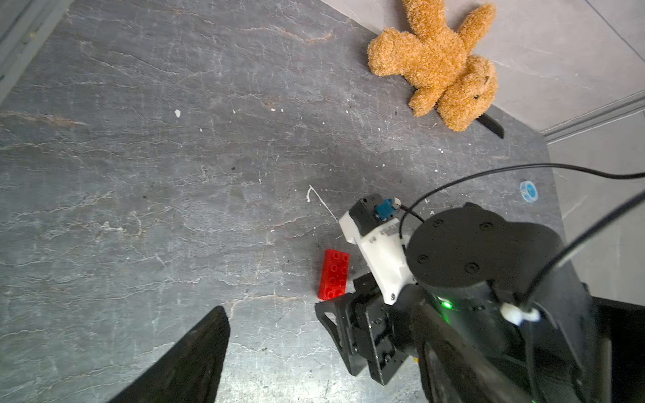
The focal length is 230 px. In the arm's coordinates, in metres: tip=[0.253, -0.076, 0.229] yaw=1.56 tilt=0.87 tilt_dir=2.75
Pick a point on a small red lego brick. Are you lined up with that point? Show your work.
Small red lego brick: at (337, 259)
Going straight down, the gripper lands at: (254, 289)
Gap right in the image ≈ 0.107 m
Gap up in the image ≈ 0.034 m
Image right, in the arm's axes = (cos(yaw), sin(yaw)) = (cos(1.56), sin(1.56)) = (0.011, 1.000)
Image up, in the arm's axes = (-sin(yaw), cos(yaw)) = (-1.000, 0.011)
Move = gap right * image right + gap up * image up = 0.107 * (0.011, 1.000) + 0.034 * (-1.000, 0.011) = (-0.033, 0.107) m
Goal = tip + move = (0.253, -0.076) + (-0.033, 0.107) = (0.220, 0.031) m
Distance to move = sqrt((-0.033)^2 + 0.107^2) = 0.112 m
Lined up (within 0.02 m)? 0.112 >= 0.02, so no
